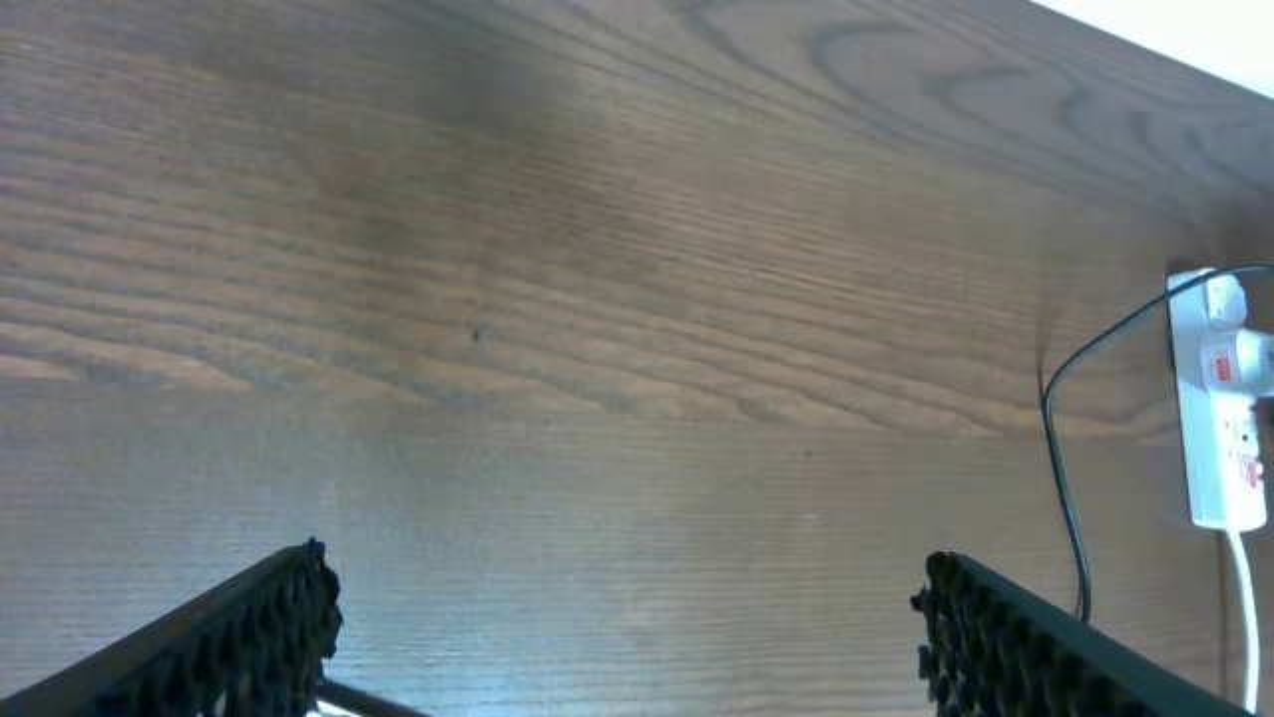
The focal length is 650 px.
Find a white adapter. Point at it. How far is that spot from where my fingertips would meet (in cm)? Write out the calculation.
Where the fingertips would meet: pixel (635, 588), depth ≈ 9.5 cm
White adapter: pixel (1223, 351), depth ≈ 48.6 cm
Ahead = object depth − fingertip depth = 48.6 − 9.5 = 39.1 cm
Right of the fingertips ≈ 44.2 cm
Down from the fingertips ≈ -4.0 cm
Straight-line distance = √(ahead² + right² + down²) = √(39.1² + 44.2² + (-4.0)²) = 59.1 cm
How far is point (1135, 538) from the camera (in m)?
0.48
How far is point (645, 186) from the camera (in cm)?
36.4
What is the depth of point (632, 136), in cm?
36.5
